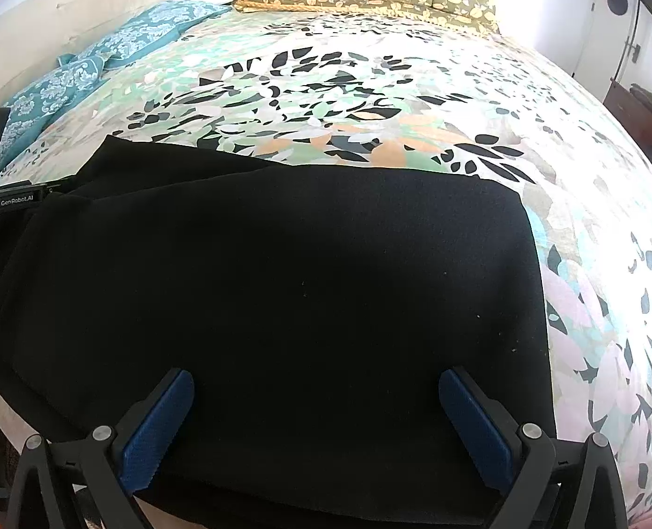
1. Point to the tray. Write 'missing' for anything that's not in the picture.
missing
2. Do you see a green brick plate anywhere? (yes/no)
No.
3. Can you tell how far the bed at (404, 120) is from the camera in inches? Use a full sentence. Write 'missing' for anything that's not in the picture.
Relative to the camera, the bed at (404, 120) sits at a depth of 10 inches.
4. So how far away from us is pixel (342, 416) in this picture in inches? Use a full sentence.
The z-distance from the camera to pixel (342, 416) is 4 inches.
